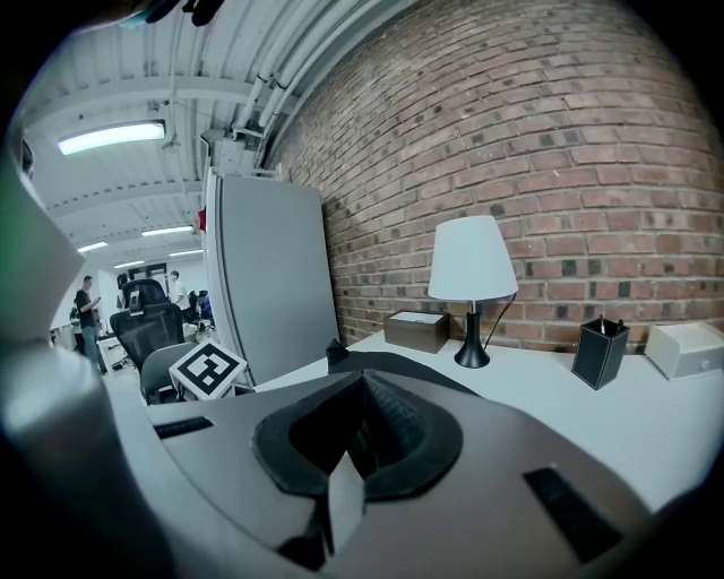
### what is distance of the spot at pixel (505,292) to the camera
about 283 mm

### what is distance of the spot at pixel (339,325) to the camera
about 1033 mm

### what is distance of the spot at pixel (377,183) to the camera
about 660 mm

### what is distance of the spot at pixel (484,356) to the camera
about 375 mm

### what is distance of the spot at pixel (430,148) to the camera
about 472 mm

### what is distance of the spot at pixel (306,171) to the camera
about 1046 mm

